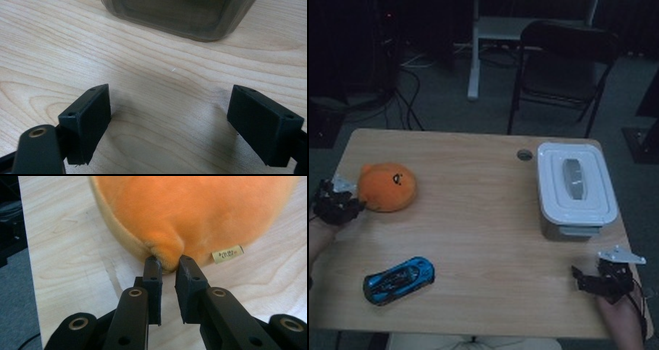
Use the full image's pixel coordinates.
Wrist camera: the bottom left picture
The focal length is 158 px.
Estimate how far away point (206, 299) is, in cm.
7.2
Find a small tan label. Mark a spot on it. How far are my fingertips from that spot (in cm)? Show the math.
Where the fingertips would meet: at (166, 273), depth ~ 11.4 cm
Small tan label: at (227, 254), depth ~ 14.1 cm
Ahead = object depth - fingertip depth = 14.1 - 11.4 = 2.7 cm
Right of the fingertips ~ 5.6 cm
Down from the fingertips ~ -1.5 cm
Total distance = sqrt(ahead**2 + right**2 + down**2) = sqrt(2.7**2 + 5.6**2 + (-1.5)**2) = 6.4 cm
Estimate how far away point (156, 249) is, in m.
0.107
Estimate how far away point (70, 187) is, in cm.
22.2
